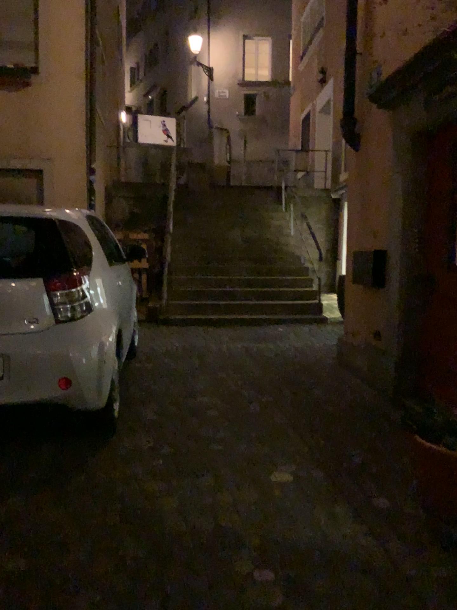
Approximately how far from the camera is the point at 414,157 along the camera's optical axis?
3744mm

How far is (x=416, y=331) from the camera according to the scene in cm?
379

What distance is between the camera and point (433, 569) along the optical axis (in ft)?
6.47

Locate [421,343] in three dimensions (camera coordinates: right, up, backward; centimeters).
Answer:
(143, -33, -374)

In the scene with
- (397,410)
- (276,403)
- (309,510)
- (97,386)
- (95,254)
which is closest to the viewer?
(309,510)

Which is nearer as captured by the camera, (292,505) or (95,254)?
(292,505)

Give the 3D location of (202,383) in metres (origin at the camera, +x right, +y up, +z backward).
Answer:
(-0.21, -0.72, -4.28)

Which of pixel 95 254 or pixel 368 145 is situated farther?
pixel 368 145

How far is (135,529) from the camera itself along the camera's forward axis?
2248 millimetres

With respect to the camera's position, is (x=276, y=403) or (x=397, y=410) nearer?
(x=397, y=410)

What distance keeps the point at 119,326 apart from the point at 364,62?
3139 mm

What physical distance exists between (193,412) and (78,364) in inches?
43.1

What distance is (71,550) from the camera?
2.10m

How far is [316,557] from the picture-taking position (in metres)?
2.05

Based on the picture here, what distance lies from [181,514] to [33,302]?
1.38 m

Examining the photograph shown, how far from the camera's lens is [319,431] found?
3.28 metres

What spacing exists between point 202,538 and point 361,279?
2.85 metres

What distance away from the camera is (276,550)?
82.6 inches

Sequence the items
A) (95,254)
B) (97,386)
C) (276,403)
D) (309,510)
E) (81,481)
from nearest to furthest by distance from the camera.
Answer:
(309,510) < (81,481) < (97,386) < (95,254) < (276,403)

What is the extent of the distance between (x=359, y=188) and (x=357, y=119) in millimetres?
612

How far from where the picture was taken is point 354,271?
460 centimetres

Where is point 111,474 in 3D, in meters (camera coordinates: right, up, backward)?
(-0.62, -0.94, -2.72)

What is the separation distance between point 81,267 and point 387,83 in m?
1.97
